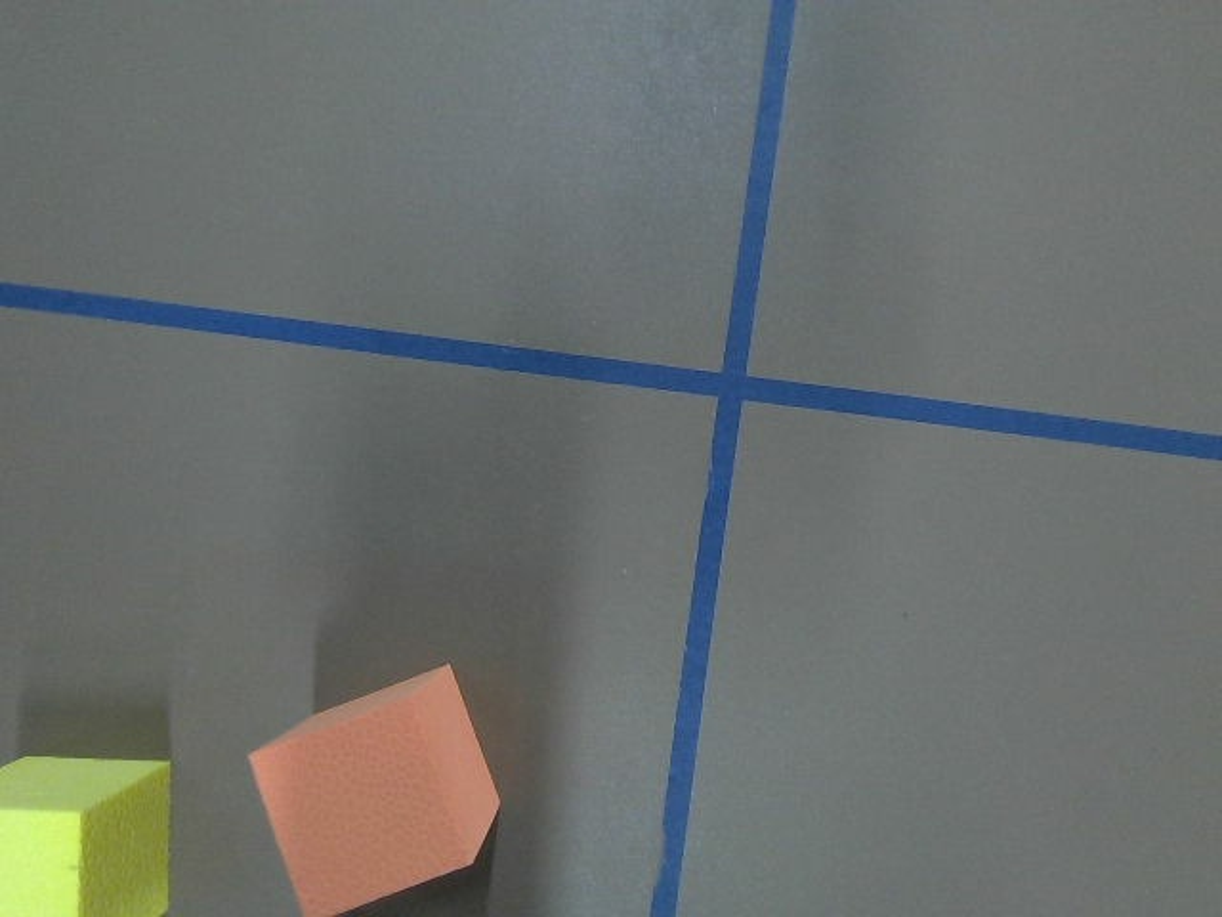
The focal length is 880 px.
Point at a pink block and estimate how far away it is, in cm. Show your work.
Pixel: (379, 793)
Endpoints: (275, 833), (482, 756)
Size in pixels = sqrt((482 - 275)^2 + (833 - 756)^2) = 221 px
Physical size ≈ 7.9 cm
Distance from the camera = focal length * physical size / size in pixels = 880 * 7.9 / 221 = 31.5 cm
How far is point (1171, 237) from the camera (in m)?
0.362
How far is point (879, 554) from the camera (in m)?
0.360
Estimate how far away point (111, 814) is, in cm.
32.0
